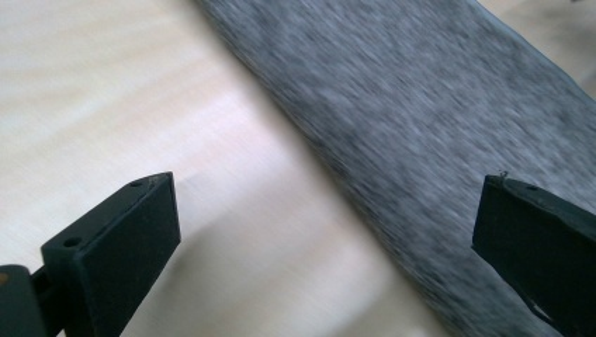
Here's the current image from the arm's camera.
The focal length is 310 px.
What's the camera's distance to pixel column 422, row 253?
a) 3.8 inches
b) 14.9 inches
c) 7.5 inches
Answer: a)
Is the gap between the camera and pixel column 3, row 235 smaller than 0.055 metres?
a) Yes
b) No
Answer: b)
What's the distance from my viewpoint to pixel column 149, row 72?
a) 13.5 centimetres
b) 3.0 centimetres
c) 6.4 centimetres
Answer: a)
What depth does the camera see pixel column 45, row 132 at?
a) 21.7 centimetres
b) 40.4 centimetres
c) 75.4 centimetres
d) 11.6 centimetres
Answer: d)
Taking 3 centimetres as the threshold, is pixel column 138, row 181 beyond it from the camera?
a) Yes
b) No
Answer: a)
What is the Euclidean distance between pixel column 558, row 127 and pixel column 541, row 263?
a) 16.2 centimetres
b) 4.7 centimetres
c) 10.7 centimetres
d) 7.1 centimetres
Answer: c)
